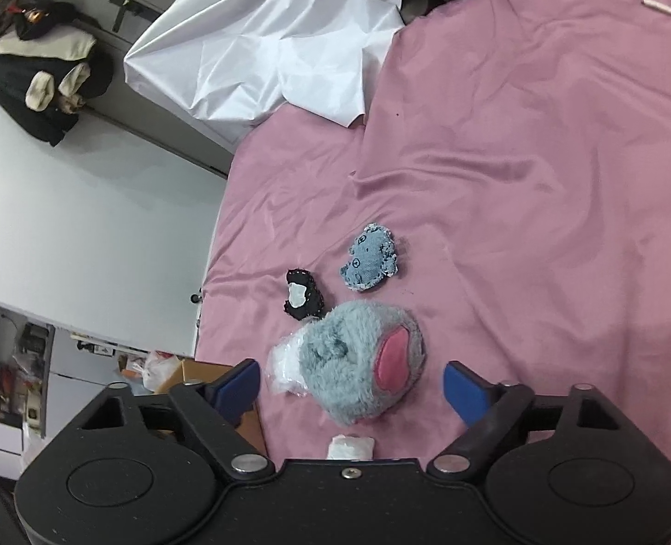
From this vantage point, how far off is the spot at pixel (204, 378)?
The z-distance from the camera to the spot at pixel (204, 378) is 36.5 cm.

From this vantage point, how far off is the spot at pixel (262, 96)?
The z-distance from the camera to the spot at pixel (262, 96) is 59.1 cm.

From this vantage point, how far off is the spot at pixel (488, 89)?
The z-distance from the camera to the spot at pixel (488, 89) is 26.3 cm.

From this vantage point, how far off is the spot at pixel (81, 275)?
The z-distance from the camera to the spot at pixel (81, 275) is 111.4 cm.

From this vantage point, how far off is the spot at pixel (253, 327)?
The z-distance from the camera to the spot at pixel (253, 327) is 43.4 cm.

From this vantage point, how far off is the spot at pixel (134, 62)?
The z-distance from the camera to the spot at pixel (134, 62) is 56.8 cm.

